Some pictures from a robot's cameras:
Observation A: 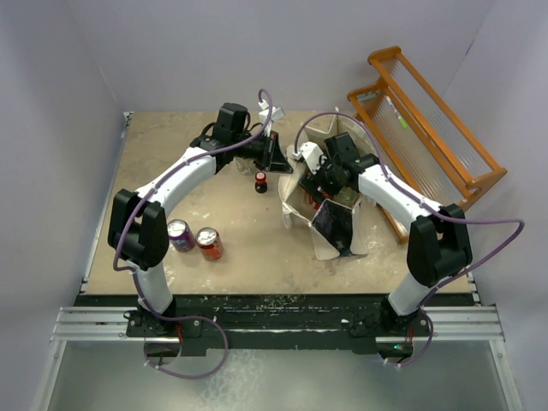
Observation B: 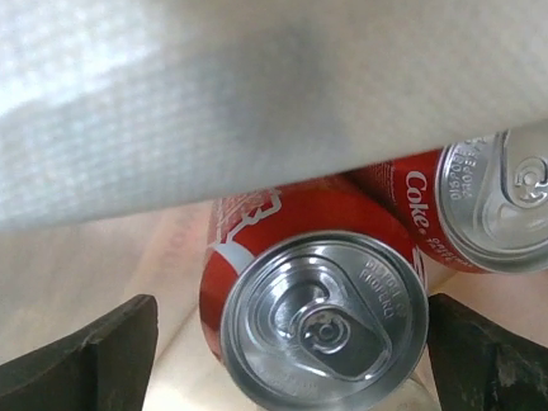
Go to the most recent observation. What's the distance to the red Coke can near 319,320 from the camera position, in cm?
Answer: Maybe 12.2 cm.
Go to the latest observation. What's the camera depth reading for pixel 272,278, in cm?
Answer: 12.0 cm from the camera.
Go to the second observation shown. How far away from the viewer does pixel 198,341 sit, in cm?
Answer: Approximately 24.8 cm.
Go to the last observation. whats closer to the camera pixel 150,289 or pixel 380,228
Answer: It looks like pixel 380,228 is nearer.
